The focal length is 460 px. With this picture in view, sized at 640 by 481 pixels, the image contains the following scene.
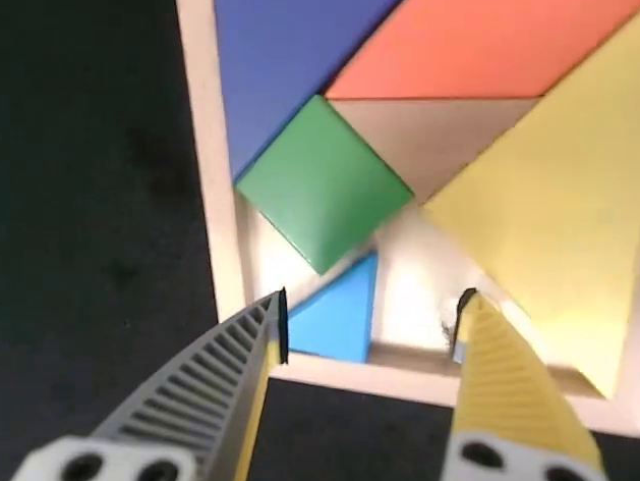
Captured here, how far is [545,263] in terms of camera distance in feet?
0.40

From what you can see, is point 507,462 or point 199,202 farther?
point 199,202

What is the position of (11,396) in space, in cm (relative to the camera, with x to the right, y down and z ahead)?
(-13.7, 6.9, 20.3)

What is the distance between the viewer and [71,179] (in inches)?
6.13

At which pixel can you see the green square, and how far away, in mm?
(325,185), 129 mm

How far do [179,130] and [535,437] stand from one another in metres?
0.12

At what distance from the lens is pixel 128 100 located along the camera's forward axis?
0.461 feet

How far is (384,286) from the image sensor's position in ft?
0.45

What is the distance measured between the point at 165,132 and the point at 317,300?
0.07 meters

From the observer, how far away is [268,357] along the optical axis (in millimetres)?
115

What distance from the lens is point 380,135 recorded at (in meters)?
0.12

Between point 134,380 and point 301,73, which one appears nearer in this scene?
point 301,73

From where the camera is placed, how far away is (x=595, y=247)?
11.6cm

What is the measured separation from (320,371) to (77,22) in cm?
13.0

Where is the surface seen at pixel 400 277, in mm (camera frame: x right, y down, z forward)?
(23, 11, 134)

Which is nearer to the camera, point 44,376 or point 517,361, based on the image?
point 517,361

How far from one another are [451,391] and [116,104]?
0.13 meters

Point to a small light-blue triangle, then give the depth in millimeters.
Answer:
(339, 317), 140 millimeters

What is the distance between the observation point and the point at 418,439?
0.15 metres
